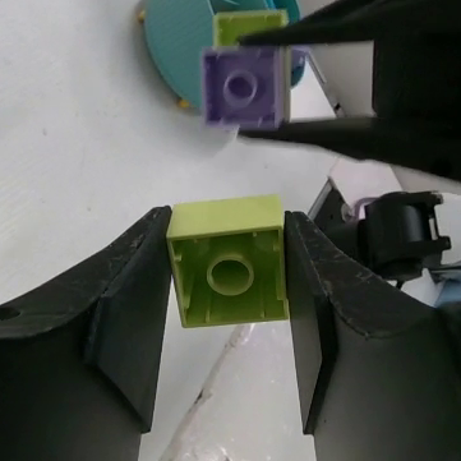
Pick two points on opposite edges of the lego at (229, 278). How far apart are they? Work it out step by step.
Real size ≈ 3.7 cm
Opposite edges: (223, 200), (234, 324)
Size in pixels = √((234 − 223)² + (324 − 200)²) = 124 px
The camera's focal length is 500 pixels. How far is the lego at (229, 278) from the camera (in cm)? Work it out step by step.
Depth = focal length × real size ÷ size in pixels = 500 × 3.7 ÷ 124 = 14.9 cm
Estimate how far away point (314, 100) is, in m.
0.703
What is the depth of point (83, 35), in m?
0.411
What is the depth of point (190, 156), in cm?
47.3
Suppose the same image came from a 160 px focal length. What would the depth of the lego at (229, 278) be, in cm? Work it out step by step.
Depth = focal length × real size ÷ size in pixels = 160 × 3.7 ÷ 124 = 4.8 cm
